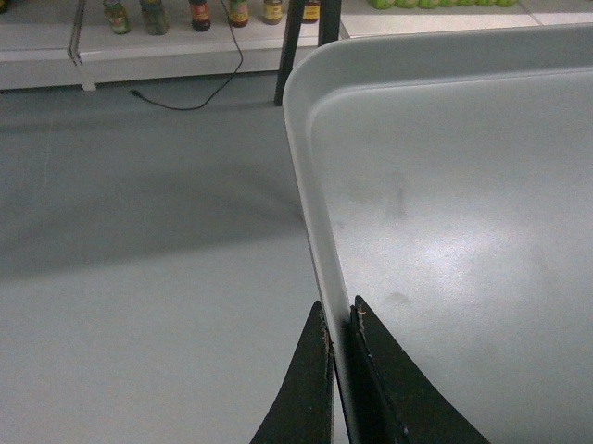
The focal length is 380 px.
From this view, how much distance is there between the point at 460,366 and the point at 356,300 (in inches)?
1.38

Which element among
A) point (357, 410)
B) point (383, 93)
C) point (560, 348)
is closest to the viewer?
point (357, 410)

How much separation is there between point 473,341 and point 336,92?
97 millimetres

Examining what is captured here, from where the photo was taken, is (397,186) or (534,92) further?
(534,92)

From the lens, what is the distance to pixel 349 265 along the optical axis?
0.11m

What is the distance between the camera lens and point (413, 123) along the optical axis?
0.14 metres

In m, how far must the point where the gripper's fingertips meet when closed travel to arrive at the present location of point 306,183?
0.04

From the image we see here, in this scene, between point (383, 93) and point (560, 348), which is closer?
point (560, 348)

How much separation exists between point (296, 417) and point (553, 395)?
0.243 ft

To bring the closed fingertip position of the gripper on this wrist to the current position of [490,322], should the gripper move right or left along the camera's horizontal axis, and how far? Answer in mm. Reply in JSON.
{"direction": "right", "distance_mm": 43}

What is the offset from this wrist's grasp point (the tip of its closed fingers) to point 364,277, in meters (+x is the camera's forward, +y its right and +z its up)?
(0.006, 0.009, 0.009)

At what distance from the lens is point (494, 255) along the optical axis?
113mm

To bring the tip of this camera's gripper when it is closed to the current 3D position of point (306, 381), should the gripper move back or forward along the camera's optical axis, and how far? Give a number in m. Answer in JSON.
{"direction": "back", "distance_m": 0.031}

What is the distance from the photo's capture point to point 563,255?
0.11 m

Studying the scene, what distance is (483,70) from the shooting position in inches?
5.86

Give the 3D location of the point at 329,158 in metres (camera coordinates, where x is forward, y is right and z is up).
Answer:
(0.128, 0.009, 0.024)

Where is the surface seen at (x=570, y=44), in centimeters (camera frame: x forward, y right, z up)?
(15.0, 10.9, 7.5)

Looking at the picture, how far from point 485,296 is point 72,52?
1515mm

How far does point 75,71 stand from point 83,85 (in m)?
0.06

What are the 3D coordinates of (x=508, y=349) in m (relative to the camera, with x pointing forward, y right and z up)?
(0.099, 0.055, -0.032)

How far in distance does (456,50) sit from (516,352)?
0.11 metres

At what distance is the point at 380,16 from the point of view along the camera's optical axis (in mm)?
1491

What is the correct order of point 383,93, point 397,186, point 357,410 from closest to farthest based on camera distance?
point 357,410 → point 397,186 → point 383,93

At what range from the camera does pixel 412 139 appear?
0.442 ft

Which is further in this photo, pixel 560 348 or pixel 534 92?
pixel 534 92

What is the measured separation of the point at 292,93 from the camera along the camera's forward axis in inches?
5.05

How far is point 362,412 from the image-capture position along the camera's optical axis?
0.269ft
